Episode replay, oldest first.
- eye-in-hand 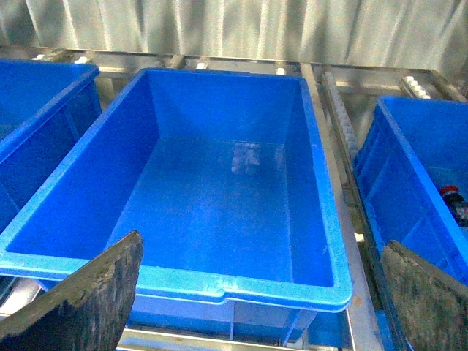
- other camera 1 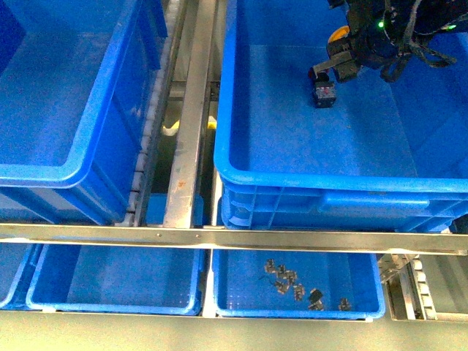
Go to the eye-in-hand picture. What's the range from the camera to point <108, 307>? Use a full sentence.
The estimated depth of point <108, 307> from the camera is 78 millimetres.
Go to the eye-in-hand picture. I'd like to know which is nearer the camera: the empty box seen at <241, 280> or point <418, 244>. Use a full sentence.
Between the empty box seen at <241, 280> and point <418, 244>, the one that comes first in depth is the empty box seen at <241, 280>.
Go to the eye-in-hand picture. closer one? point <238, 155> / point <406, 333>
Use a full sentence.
Of point <238, 155> and point <406, 333>, nearest the camera position is point <406, 333>.
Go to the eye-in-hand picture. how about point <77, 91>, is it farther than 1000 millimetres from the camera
No
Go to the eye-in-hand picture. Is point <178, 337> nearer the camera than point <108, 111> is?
Yes
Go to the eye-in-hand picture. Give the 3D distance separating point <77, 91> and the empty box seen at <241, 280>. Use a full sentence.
Measured point to point, point <77, 91> and the empty box seen at <241, 280> are 508 millimetres apart.
